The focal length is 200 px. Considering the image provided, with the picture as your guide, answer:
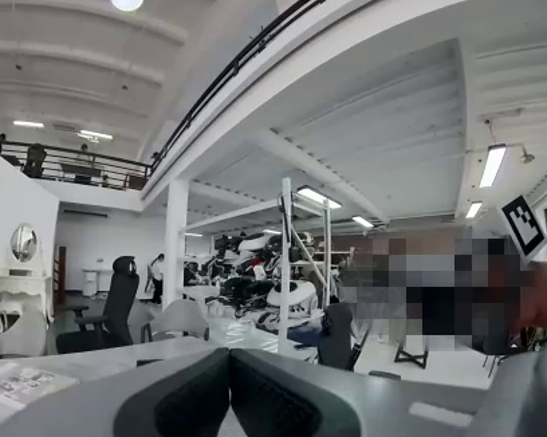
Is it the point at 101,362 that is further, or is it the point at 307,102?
the point at 307,102

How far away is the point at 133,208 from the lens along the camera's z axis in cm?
439.8

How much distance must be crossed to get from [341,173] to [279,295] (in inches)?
107.82

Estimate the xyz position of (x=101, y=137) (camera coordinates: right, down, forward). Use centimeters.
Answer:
(-636.6, -345.7, 593.3)

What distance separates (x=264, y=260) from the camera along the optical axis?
1422 mm

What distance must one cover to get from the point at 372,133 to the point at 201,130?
209.3 centimetres

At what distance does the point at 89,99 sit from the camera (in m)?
4.53

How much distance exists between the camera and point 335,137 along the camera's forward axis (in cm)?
258.0

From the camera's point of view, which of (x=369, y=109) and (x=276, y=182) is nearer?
(x=369, y=109)

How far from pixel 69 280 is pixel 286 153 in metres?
5.86

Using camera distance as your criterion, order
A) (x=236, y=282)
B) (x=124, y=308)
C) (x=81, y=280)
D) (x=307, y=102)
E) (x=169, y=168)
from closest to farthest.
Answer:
(x=124, y=308) → (x=307, y=102) → (x=236, y=282) → (x=169, y=168) → (x=81, y=280)

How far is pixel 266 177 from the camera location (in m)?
3.78

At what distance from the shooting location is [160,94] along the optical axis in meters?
5.25

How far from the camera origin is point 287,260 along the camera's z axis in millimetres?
1324

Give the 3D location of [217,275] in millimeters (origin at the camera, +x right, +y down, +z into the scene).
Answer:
(-917, 952, 3200)

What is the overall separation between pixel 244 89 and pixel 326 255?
5.673ft

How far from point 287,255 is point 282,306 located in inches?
13.63

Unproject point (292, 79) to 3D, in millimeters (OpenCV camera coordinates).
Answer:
(179, -1040, 1432)

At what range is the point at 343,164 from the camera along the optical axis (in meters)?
3.24

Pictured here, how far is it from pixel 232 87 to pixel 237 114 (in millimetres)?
284

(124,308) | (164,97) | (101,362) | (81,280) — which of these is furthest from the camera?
(164,97)

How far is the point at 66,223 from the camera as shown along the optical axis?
3559mm

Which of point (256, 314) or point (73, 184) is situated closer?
point (256, 314)
